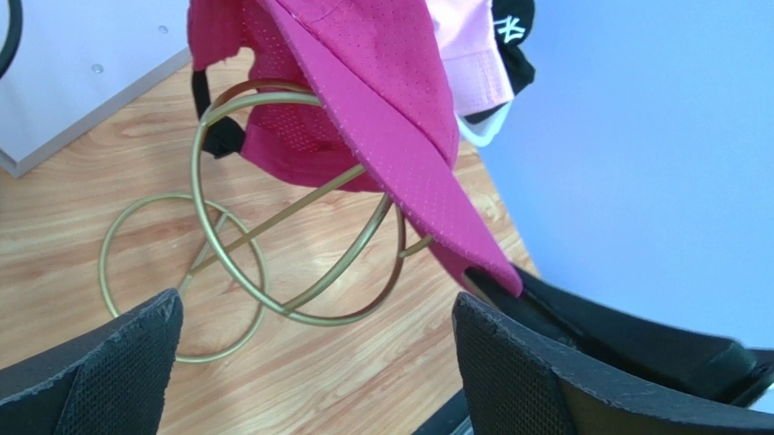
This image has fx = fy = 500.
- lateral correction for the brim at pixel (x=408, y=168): right
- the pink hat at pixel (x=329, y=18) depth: 208 millimeters
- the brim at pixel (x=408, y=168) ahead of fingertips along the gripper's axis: 75 millimeters
